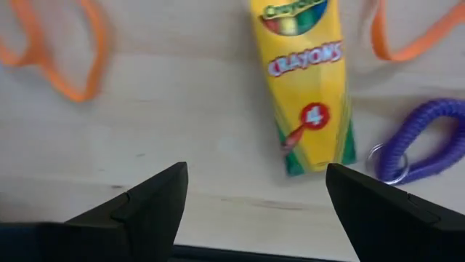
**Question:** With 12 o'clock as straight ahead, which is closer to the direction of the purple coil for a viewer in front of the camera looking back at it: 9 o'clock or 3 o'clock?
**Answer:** 9 o'clock

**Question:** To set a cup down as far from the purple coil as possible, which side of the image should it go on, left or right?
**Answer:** left

